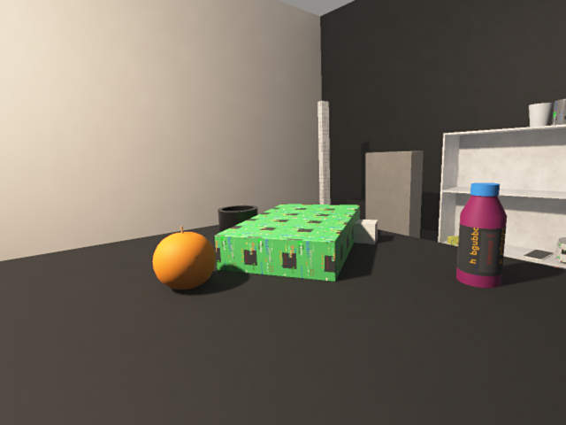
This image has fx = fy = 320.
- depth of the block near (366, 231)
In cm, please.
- ~58.6 cm
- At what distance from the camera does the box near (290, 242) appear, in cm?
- ~43.4 cm
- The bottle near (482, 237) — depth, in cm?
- ~37.7 cm
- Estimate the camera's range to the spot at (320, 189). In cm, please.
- ~262.1 cm
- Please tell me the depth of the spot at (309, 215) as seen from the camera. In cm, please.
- ~59.1 cm
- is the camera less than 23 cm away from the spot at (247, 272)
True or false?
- false
